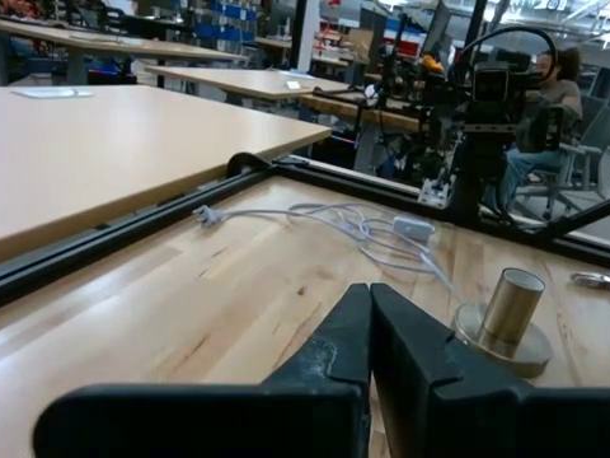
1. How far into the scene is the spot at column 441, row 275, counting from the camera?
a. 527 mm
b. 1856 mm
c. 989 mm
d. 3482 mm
a
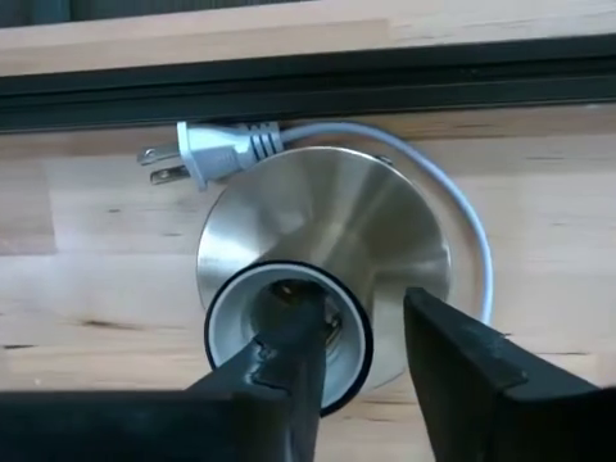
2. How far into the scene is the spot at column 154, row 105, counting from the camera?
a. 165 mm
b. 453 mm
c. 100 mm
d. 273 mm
a
